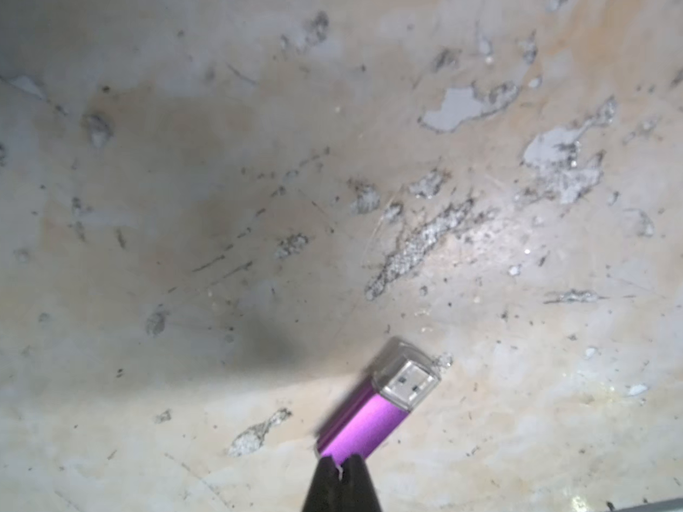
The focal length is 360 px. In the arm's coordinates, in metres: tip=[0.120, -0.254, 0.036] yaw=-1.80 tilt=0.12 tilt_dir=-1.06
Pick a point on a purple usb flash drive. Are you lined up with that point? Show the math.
Purple usb flash drive: at (401, 380)
Spot straight below the gripper: (347, 390)
Gap right in the picture ≈ 0.017 m
Gap up in the picture ≈ 0.005 m
Picture right, in the arm's axes = (cos(yaw), sin(yaw)) = (cos(-1.80), sin(-1.80)) = (-0.227, -0.974)
Picture up, in the arm's axes = (-sin(yaw), cos(yaw)) = (0.974, -0.227)
Move = gap right × picture right + gap up × picture up = 0.017 × (-0.227, -0.974) + 0.005 × (0.974, -0.227) = (0.001, -0.018) m
New position = tip + move = (0.120, -0.254) + (0.001, -0.018) = (0.121, -0.272) m
Length of the move = √(0.001² + (-0.018)²) = 0.018 m
Lined up (within 0.02 m)? 0.018 < 0.02, so yes
